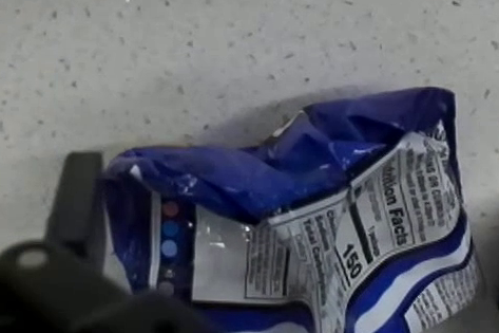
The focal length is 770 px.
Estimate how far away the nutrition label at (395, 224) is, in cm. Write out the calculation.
Real size ≈ 5.7 cm
Endpoints: (303, 280), (457, 187)
Size in pixels = √((457 - 303)² + (280 - 187)²) = 180 px
Depth = focal length · real size / size in pixels = 770 · 5.7 / 180 = 24.4 cm
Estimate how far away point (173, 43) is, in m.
0.255
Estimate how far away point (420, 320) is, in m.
0.253
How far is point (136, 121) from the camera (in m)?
0.267
